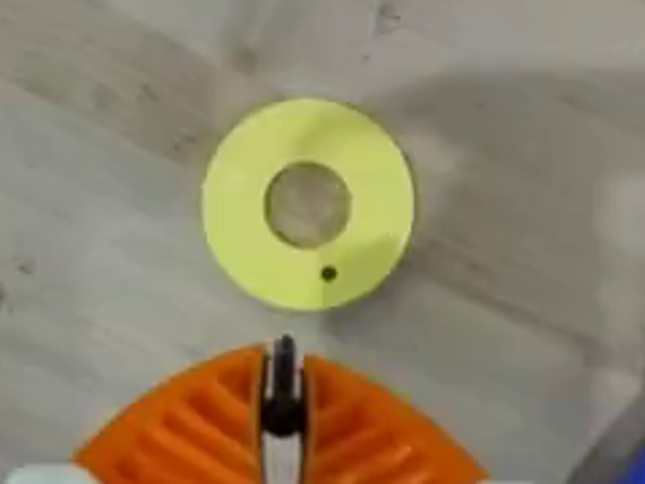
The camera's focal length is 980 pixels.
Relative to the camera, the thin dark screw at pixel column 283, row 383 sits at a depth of 18.2 cm.
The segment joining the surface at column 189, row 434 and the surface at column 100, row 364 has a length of 28.3 cm.
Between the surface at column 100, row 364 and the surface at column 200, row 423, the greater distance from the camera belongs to the surface at column 100, row 364.
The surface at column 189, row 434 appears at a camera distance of 16.8 cm.
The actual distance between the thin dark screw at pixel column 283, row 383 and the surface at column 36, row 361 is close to 28.8 cm.
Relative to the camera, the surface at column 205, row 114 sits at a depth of 42.3 cm.
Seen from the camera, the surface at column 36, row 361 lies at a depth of 44.0 cm.
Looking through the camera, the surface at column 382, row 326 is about 43.3 cm away.
